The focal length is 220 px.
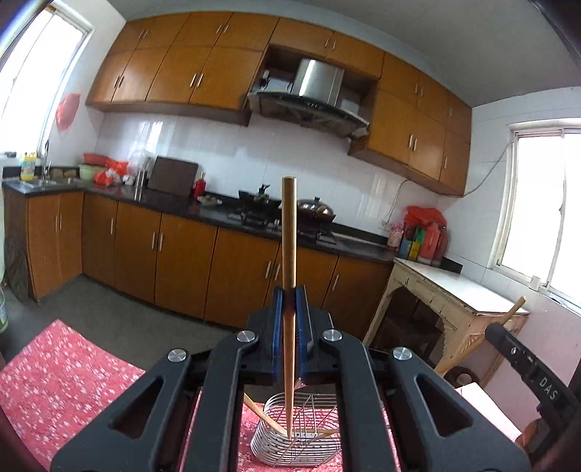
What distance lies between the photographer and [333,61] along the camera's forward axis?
4.165ft

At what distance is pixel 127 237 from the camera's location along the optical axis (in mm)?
1188

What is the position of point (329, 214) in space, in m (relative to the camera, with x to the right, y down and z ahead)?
(0.273, -0.146, 1.510)

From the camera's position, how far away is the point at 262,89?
1563mm

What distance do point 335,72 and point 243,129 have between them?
34.50 inches

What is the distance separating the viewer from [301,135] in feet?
5.65

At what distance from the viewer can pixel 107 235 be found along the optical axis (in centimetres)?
116.9

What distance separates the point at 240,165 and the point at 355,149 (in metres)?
0.93

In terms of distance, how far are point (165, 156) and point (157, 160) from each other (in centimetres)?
8.5

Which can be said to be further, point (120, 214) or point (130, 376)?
point (120, 214)

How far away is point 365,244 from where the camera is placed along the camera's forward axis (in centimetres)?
176.5

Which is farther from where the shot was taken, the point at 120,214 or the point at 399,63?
the point at 399,63

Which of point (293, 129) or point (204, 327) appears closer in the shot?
point (204, 327)

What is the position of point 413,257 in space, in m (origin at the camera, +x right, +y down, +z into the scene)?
(1.087, 0.192, 1.763)

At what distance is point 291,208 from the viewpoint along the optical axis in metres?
0.10

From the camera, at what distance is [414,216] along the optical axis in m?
1.80

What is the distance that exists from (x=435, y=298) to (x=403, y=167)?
1103 millimetres

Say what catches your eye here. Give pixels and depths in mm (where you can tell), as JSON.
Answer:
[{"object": "wire basket", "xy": [296, 443]}, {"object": "upright chopstick", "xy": [289, 254], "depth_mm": 107}]
